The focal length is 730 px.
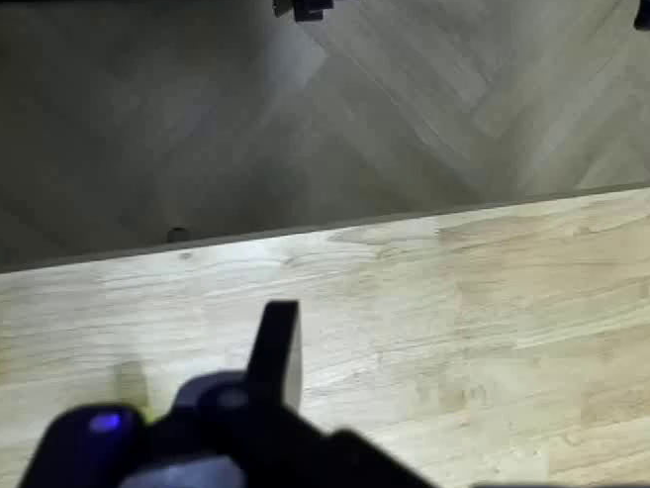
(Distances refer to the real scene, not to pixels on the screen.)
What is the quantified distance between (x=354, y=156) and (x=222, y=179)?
0.802ft

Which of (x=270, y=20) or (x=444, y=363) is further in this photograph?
(x=270, y=20)

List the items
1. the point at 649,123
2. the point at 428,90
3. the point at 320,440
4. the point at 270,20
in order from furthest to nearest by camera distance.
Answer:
1. the point at 649,123
2. the point at 428,90
3. the point at 270,20
4. the point at 320,440

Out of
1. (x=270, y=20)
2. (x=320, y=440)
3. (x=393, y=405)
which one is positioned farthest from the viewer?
(x=270, y=20)

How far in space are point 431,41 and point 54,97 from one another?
0.66 metres

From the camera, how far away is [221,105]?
4.121 feet

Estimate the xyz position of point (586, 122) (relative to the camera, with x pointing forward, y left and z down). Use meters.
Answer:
(1.433, -0.525, -0.245)

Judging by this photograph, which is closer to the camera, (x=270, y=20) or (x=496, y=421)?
(x=496, y=421)

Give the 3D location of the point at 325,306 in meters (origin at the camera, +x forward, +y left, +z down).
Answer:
(0.627, -0.001, 0.054)

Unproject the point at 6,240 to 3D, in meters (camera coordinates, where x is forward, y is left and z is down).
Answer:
(1.214, 0.519, -0.007)

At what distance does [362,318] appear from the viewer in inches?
25.11

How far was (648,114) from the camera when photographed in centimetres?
146.4

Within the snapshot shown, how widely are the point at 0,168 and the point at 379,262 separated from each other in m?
0.81

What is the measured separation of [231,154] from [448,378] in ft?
2.37

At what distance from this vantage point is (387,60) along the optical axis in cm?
131.3

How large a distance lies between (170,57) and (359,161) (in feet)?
1.23

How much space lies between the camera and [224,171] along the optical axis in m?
1.28

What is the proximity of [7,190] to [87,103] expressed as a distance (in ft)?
0.62

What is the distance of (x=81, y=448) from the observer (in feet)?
0.34

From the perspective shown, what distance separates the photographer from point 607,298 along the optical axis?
0.69 m

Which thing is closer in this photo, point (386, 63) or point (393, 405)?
point (393, 405)

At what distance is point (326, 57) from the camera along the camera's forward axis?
128.3cm

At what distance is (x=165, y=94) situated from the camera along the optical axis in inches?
48.41
